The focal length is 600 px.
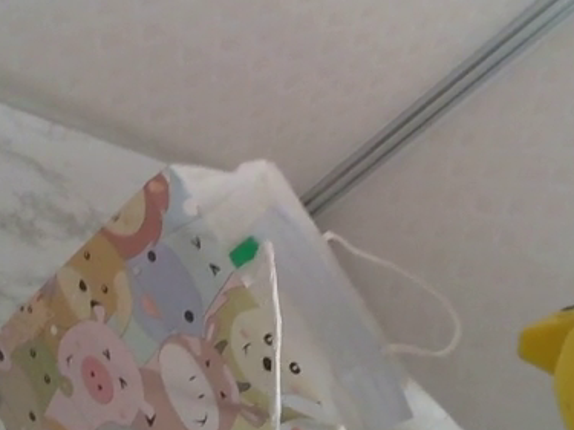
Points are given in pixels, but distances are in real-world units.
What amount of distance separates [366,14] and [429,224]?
351mm

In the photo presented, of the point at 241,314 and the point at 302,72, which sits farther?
the point at 302,72

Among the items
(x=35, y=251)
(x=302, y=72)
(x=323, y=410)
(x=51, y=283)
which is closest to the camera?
(x=323, y=410)

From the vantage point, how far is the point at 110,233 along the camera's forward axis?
318 mm

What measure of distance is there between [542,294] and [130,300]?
66.9cm

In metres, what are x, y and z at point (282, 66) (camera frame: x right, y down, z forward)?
(-0.007, -0.200, 0.796)

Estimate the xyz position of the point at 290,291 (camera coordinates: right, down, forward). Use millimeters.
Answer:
(1, 50, 399)

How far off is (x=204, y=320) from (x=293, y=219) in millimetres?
112

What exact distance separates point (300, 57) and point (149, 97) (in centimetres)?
20.9

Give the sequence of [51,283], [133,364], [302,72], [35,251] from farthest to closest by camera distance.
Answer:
[302,72] → [35,251] → [51,283] → [133,364]

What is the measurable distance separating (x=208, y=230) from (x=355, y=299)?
138 millimetres

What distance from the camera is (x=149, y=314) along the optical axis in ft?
1.017

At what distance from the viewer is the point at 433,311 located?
3.015 ft

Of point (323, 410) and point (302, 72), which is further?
point (302, 72)

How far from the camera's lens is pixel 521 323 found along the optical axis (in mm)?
839

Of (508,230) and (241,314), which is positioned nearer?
(241,314)

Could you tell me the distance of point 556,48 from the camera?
880 millimetres

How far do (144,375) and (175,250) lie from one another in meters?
0.071

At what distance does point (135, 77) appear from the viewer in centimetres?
72.0

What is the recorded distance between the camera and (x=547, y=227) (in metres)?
0.843

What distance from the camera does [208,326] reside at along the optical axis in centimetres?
29.4

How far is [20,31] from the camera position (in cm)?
60.9

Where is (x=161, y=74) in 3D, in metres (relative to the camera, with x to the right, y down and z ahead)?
(-0.157, -0.176, 0.730)
